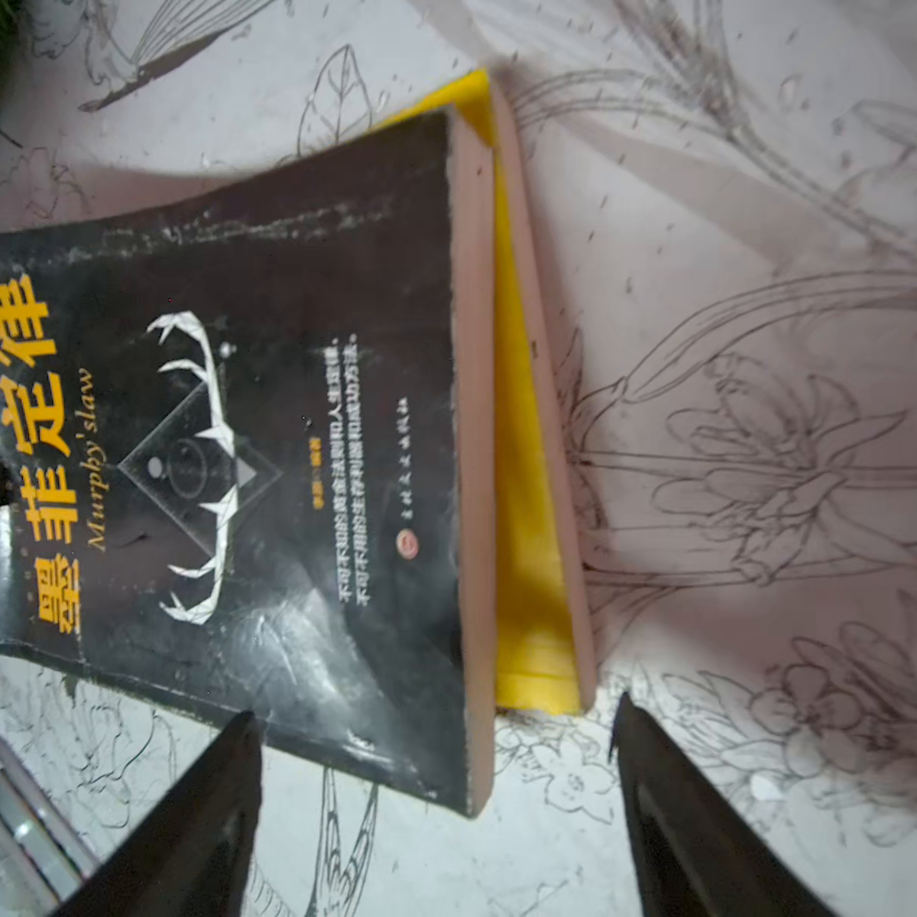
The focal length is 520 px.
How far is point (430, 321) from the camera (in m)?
0.11
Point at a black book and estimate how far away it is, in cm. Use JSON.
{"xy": [217, 371], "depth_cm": 14.2}
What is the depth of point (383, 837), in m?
0.17
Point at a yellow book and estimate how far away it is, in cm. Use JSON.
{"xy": [549, 660], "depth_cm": 12.0}
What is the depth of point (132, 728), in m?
0.24
